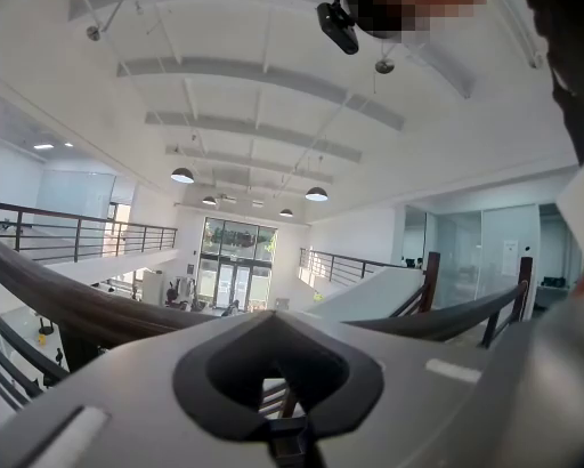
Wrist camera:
**Question:** State how much farther from the camera pixel (x=229, y=252) is than pixel (x=216, y=137). Tell me briefly.
**Answer:** 8.0 feet farther.

**Question:** What's the depth of pixel (x=290, y=85) in this frame? Tell me briefly.
**Answer:** The depth is 6.2 feet.

**Question:** Using depth, how far is pixel (x=147, y=191) from pixel (x=290, y=85)? Tell me briefly.
**Answer:** It comes to 13.4 feet.

**Question:** Checking: how far is pixel (x=397, y=127) from my camera right now? Tell me briefly.
**Answer:** It's about 7.8 feet away.

**Question:** Q: distance between pixel (x=229, y=252) and pixel (x=397, y=201)? Tell me briefly.
**Answer:** Best guess: 16.8 feet.

